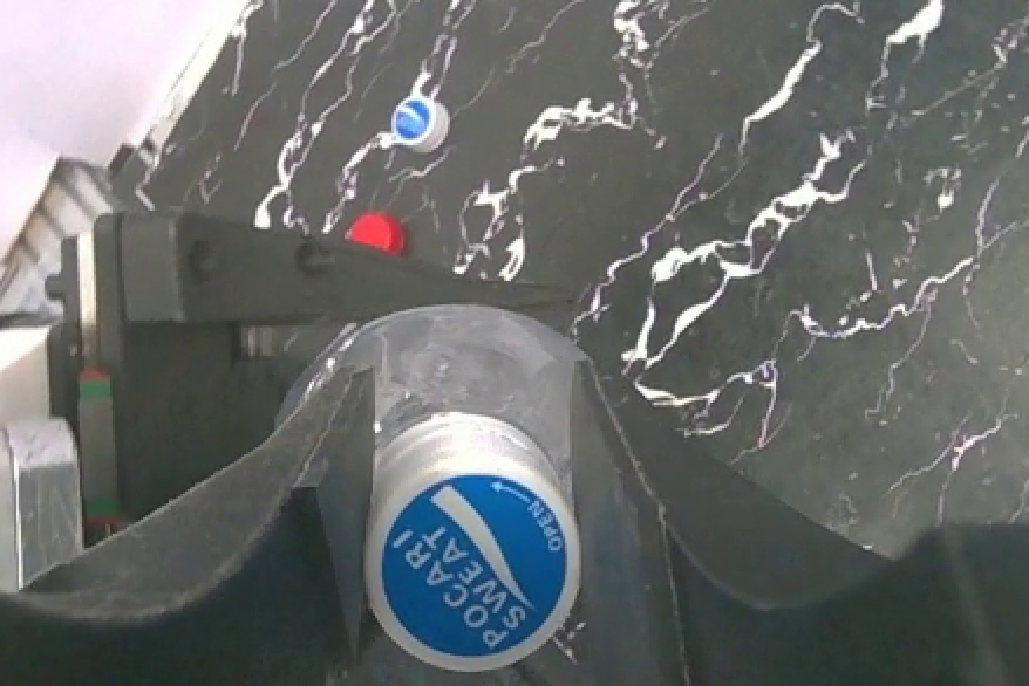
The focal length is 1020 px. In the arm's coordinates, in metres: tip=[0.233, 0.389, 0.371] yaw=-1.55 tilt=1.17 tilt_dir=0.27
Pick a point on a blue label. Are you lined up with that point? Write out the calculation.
Blue label: at (476, 549)
Going straight down, the gripper lands at: (489, 385)
Offset right in the image ≈ 0.010 m
Offset up in the image ≈ -0.023 m
Image right, in the arm's axes = (cos(yaw), sin(yaw)) = (cos(-1.55), sin(-1.55)) = (0.021, -1.000)
Image up, in the arm's axes = (-sin(yaw), cos(yaw)) = (1.000, 0.021)
Move = offset right * image right + offset up * image up = 0.010 * (0.021, -1.000) + (-0.023) * (1.000, 0.021) = (-0.023, -0.010) m
Target = tip + move = (0.233, 0.389) + (-0.023, -0.010) = (0.210, 0.379) m
Length of the move = sqrt((-0.023)^2 + (-0.010)^2) = 0.025 m
Lined up (within 0.02 m)? 0.025 >= 0.02, so no
